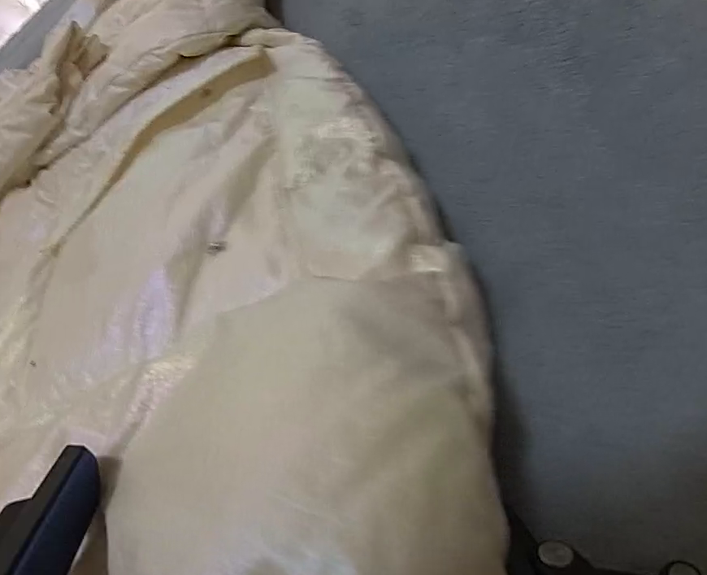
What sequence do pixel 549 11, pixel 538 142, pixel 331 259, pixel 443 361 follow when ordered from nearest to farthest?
1. pixel 443 361
2. pixel 331 259
3. pixel 538 142
4. pixel 549 11

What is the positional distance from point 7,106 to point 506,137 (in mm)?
359

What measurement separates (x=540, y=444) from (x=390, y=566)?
0.206 ft

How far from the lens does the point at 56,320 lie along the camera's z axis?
8.06 inches

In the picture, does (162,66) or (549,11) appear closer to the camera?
(549,11)

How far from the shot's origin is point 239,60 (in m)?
0.231

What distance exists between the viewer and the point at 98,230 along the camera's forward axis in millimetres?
228

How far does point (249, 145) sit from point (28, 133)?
220mm

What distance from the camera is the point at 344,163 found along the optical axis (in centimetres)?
16.1

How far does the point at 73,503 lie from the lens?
84mm

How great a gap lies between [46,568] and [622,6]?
275 mm

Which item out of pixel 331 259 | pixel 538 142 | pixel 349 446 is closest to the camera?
pixel 349 446

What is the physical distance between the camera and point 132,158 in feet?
0.785

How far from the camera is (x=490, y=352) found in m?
0.122

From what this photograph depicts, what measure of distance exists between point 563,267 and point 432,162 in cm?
6.5

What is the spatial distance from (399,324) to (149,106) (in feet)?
0.735

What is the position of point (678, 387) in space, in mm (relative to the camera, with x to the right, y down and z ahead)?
(85, 23, 106)

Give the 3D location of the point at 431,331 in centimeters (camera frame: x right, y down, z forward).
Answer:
(1.7, 1.0, 11.0)

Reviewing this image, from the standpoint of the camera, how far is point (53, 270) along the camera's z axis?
0.237 metres

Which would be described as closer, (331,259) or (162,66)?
(331,259)

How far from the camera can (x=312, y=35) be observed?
0.857 feet

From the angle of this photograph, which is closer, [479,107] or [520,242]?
[520,242]

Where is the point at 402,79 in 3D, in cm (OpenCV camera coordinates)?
(2.5, -9.2, 20.9)
